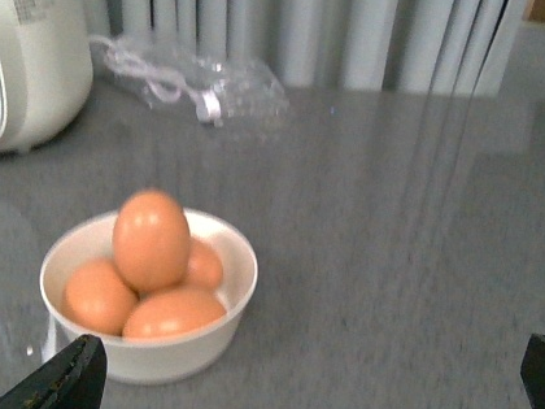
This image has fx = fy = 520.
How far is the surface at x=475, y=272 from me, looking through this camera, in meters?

0.386 m.

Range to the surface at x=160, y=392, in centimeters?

26.7 cm.

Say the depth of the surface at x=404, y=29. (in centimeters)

72.2 cm.

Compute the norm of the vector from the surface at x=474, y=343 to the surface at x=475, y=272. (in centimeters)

7.9 cm.

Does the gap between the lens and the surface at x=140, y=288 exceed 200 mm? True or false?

True.

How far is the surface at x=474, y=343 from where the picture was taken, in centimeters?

32.0 cm.

